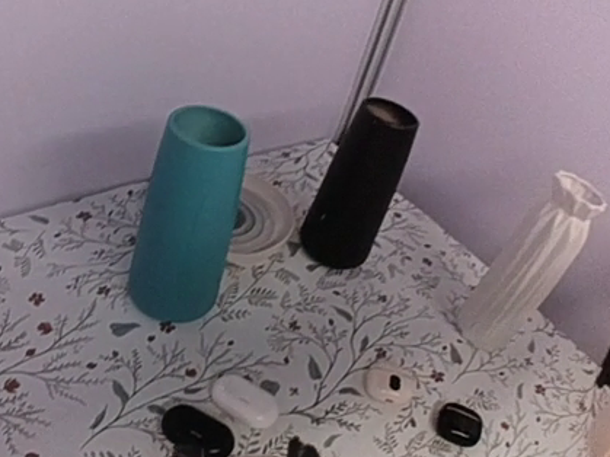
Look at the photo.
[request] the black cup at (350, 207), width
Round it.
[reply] approx. 3 in
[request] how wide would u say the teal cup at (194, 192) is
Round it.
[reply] approx. 3 in
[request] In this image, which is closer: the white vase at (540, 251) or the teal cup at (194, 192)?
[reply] the teal cup
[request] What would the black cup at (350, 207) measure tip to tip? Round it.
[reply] approx. 9 in
